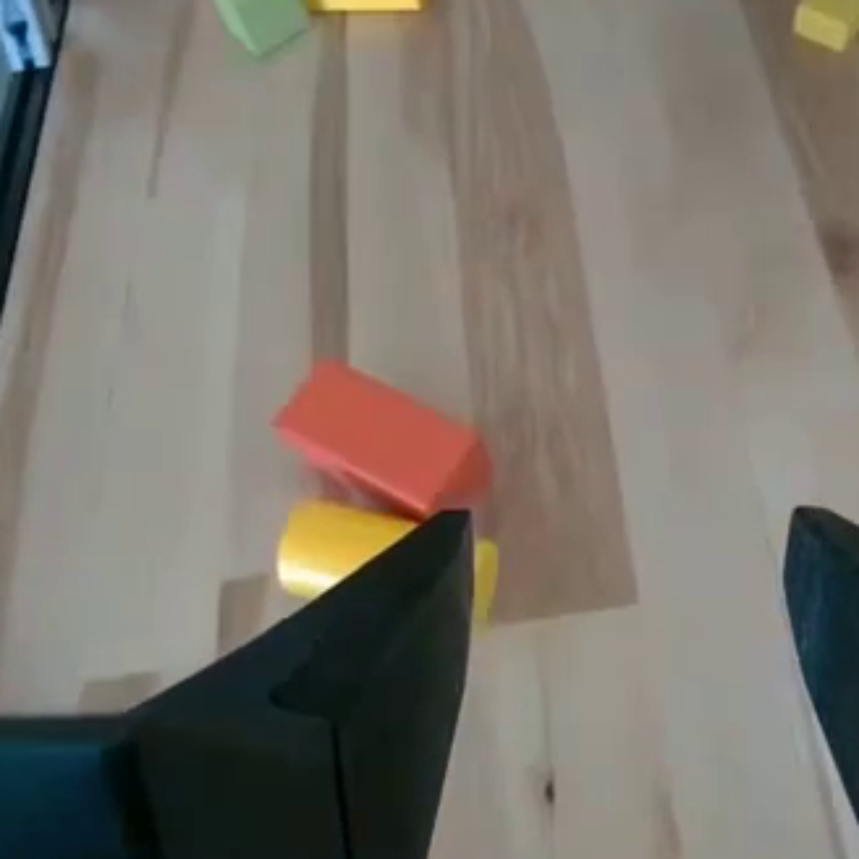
- The red block at (x=378, y=438) within 8 cm of the fingers' ends?
- No
- Are you pointing at the yellow cylinder at (x=344, y=546) closely enough that the miss is under 4.2 cm?
- No
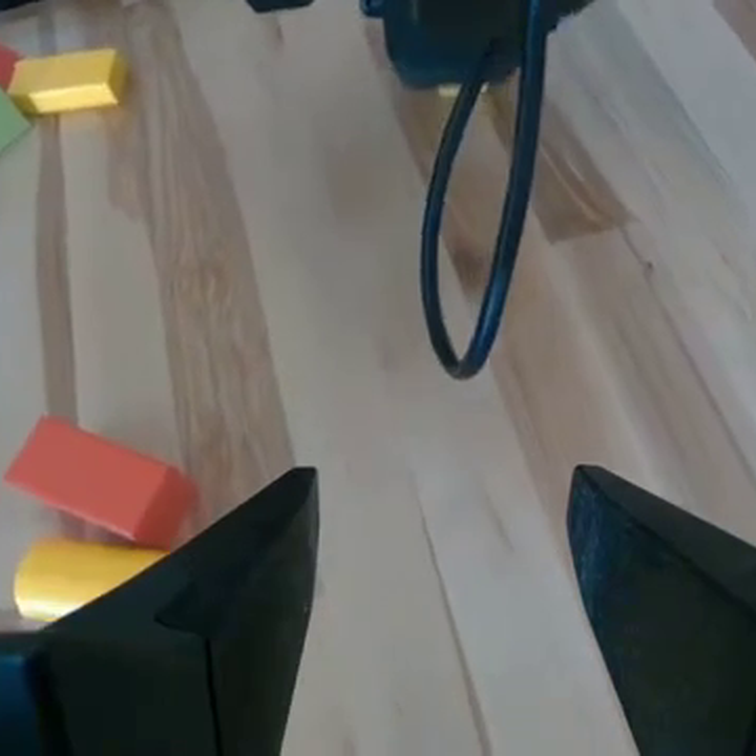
- The yellow cylinder at (x=80, y=578) within 40 cm of the fingers' ends?
- Yes
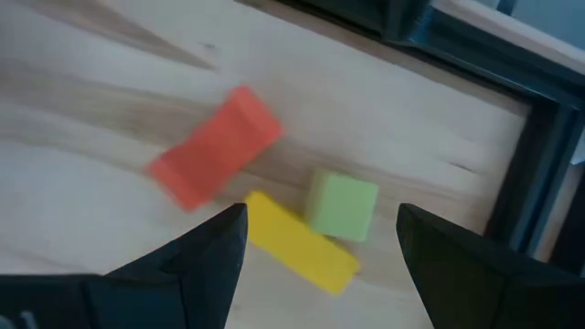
- The red block at (x=214, y=146) within 10 cm of the fingers' ends?
- Yes
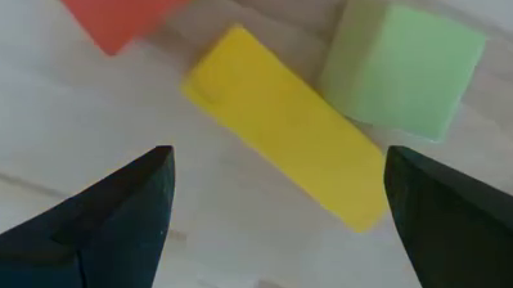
- The light green block at (x=403, y=68) within 9 cm of the fingers' ends?
- Yes
